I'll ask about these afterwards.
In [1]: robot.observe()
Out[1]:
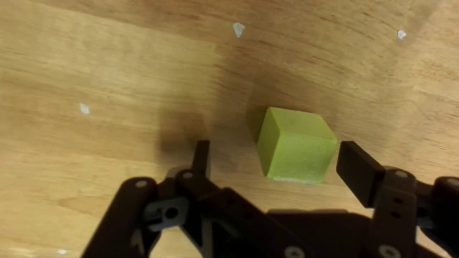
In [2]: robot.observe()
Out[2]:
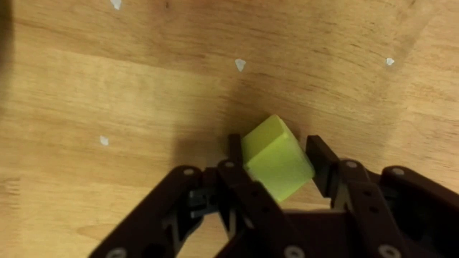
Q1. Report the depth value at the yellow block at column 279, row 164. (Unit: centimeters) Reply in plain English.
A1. 14.3 centimeters from the camera.

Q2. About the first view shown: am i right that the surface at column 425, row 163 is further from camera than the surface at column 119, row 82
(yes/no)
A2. Yes

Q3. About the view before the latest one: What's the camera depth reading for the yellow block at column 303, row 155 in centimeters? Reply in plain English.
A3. Somewhere near 13.9 centimeters.

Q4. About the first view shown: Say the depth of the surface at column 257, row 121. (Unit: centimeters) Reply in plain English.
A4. 16.0 centimeters.

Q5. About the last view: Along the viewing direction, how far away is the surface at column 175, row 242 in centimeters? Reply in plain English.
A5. 10.0 centimeters, roughly.

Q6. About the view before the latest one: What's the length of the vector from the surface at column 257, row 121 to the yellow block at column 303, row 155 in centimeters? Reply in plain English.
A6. Somewhere around 3.6 centimeters.

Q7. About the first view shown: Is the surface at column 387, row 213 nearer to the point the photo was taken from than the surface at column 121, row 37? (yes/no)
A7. Yes

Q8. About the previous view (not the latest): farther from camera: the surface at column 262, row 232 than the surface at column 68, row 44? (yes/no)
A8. No

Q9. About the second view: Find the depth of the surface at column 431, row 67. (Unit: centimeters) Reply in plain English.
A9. About 16.9 centimeters.

